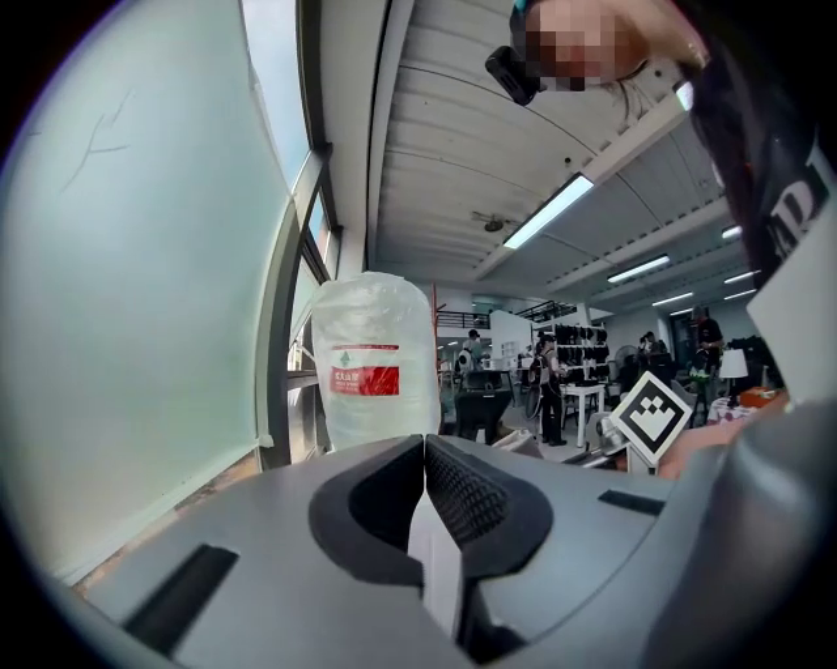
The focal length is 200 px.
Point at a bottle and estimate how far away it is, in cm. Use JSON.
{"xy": [372, 361], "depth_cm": 37.3}
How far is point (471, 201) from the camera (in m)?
1.891
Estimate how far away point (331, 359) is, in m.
0.400
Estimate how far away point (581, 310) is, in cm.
388.6
